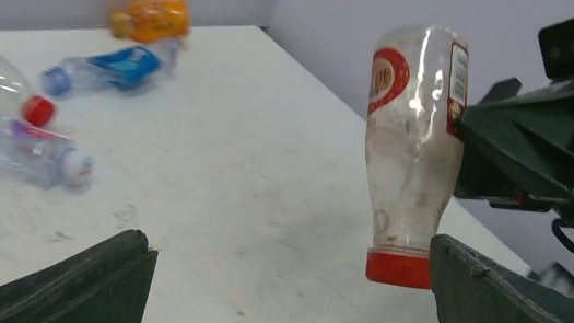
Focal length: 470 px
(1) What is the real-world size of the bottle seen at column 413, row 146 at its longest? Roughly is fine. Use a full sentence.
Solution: The physical length of the bottle seen at column 413, row 146 comes to roughly 14 cm.
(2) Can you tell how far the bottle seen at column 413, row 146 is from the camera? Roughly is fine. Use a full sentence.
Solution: The bottle seen at column 413, row 146 lies at roughly 25 cm from the camera.
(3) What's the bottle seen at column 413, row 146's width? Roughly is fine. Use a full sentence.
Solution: The bottle seen at column 413, row 146 is roughly 5 cm across.
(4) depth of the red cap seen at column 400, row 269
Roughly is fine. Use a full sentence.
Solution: Along the camera's viewing axis, the red cap seen at column 400, row 269 is 25 cm out.
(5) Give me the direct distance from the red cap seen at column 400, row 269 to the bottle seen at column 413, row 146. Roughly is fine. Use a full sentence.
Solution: The direct distance between the red cap seen at column 400, row 269 and the bottle seen at column 413, row 146 works out to 7 cm.
